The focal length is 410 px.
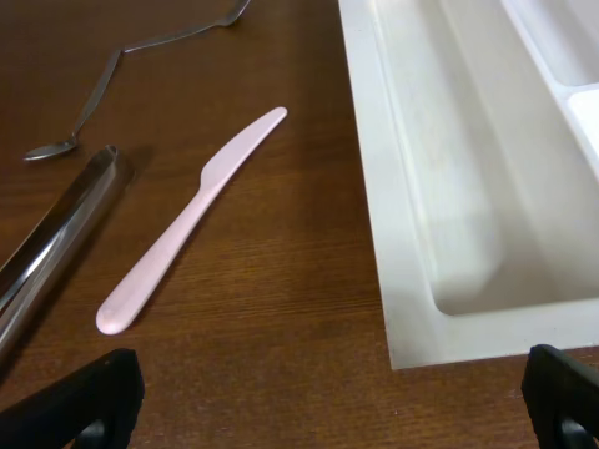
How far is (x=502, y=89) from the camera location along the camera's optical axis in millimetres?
227

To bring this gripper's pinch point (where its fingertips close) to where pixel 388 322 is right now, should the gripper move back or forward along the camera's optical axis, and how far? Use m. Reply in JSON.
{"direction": "forward", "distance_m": 0.054}

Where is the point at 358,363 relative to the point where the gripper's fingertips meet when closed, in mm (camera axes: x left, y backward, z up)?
(-20, -90, -30)

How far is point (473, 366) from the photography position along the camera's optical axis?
6.75 inches

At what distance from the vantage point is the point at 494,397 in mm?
163

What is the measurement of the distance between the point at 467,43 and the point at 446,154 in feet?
0.32

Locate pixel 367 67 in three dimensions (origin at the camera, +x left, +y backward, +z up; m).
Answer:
(-0.036, -0.209, 0.082)

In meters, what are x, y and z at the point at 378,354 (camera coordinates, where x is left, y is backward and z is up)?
(-0.037, -0.184, -0.060)

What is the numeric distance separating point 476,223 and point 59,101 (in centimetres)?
34.0

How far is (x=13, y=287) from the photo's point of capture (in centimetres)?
22.6

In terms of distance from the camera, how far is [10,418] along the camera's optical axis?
6.7 cm

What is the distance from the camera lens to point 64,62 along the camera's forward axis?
1.257 feet

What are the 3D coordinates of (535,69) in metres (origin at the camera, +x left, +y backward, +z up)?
(-0.117, -0.190, 0.077)

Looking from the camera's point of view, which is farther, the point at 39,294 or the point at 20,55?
the point at 20,55

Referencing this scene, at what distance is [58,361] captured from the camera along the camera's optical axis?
223mm

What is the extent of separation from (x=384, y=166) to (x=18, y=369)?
0.22 m

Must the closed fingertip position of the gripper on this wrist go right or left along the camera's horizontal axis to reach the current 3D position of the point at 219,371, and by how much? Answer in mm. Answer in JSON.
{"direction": "left", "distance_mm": 46}

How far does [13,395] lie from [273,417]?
13.9 centimetres

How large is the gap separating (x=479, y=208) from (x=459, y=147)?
4.4 cm

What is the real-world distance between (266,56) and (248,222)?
0.15 m

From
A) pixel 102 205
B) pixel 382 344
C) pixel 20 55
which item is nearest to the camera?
pixel 382 344

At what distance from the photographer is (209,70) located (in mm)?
328

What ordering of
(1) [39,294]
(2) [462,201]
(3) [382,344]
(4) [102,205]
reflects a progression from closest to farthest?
(3) [382,344]
(2) [462,201]
(1) [39,294]
(4) [102,205]

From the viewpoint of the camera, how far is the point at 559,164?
17.8cm

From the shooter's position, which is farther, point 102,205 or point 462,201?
point 102,205

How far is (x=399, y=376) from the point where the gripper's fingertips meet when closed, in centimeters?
9.6

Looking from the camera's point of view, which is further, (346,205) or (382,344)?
(346,205)
